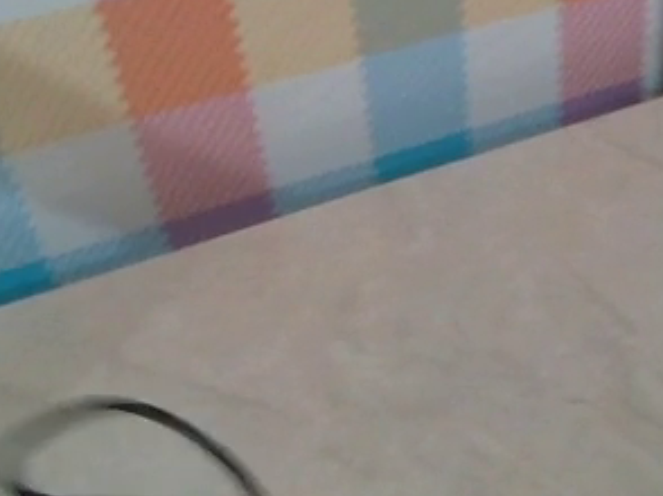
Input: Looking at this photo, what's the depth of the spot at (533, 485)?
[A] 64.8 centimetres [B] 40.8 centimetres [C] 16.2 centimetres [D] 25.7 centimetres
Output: [B] 40.8 centimetres
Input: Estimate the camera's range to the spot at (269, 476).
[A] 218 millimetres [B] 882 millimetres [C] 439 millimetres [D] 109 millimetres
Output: [C] 439 millimetres
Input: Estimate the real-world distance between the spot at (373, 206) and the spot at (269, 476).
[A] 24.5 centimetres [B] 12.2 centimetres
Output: [A] 24.5 centimetres
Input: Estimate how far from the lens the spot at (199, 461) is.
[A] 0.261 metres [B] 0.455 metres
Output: [B] 0.455 metres
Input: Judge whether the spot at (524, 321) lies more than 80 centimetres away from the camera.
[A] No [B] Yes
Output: [A] No
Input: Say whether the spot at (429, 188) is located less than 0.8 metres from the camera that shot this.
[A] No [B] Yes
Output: [B] Yes
